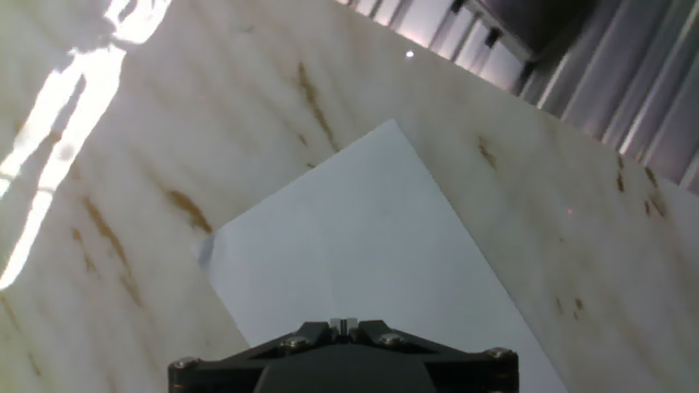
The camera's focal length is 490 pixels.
Give me the depth of the spot at 427,192. No need to be exact. Use a full sentence.
The camera sees the spot at 427,192 at a depth of 42 centimeters.
How far from the camera would you say the spot at 549,46 is? No need to be exact. Use a full sentence.
The distance between the lens and the spot at 549,46 is 42 centimeters.
What's the straight distance from the spot at 310,103 over to the spot at 378,228? No need to be exact. Use a full sentence.
As the crow flies, the spot at 310,103 to the spot at 378,228 is 12 centimeters.
Estimate the camera's range to the spot at 378,228. No need to be exact. Use a full sentence.
The camera depth at the spot at 378,228 is 42 centimeters.
What depth does the camera see the spot at 35,282 at? No need to be exact. Use a full sentence.
The picture puts the spot at 35,282 at a depth of 42 centimeters.
How far does the spot at 559,204 sit from the spot at 549,46? No need to be exact. Use a full sentence.
The vector from the spot at 549,46 to the spot at 559,204 has a length of 13 centimeters.
Could you estimate how far the spot at 193,86 is from the camera? No need to be exact. Use a full sentence.
The picture puts the spot at 193,86 at a depth of 43 centimeters.
Let me know whether the spot at 559,204 is farther from the camera than 20 centimeters.
yes
